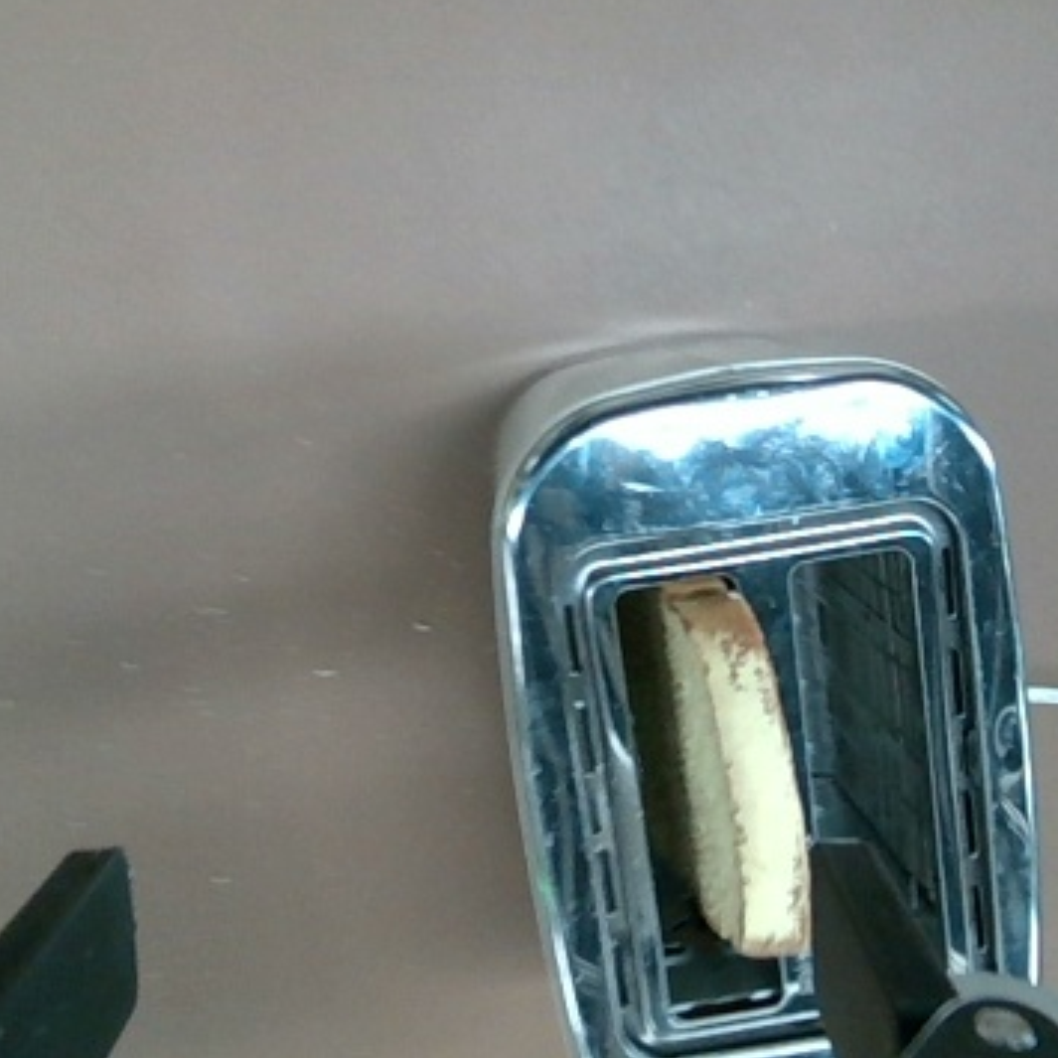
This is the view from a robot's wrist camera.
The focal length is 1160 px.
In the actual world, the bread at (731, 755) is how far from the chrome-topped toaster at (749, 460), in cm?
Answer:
8
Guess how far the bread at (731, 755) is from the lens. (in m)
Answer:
0.32
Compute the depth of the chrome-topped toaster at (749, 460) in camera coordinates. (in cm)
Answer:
33
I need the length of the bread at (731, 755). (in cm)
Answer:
11
